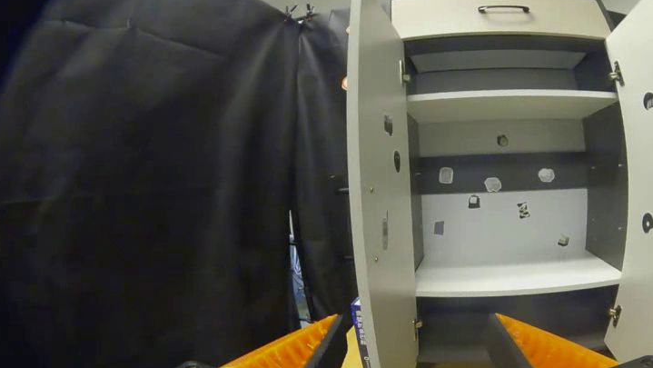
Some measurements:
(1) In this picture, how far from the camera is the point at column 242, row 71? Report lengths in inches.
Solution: approximately 30.7 inches
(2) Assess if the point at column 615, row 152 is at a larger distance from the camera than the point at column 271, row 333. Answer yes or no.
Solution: no
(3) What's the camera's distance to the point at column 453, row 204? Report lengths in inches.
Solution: approximately 28.5 inches
